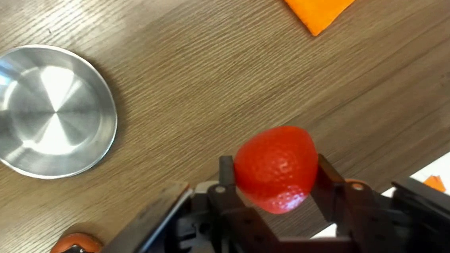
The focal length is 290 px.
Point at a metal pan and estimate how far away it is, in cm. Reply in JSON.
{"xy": [53, 112], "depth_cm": 32.5}
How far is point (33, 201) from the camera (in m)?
0.348
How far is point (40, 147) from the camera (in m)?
0.330
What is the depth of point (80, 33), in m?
0.313
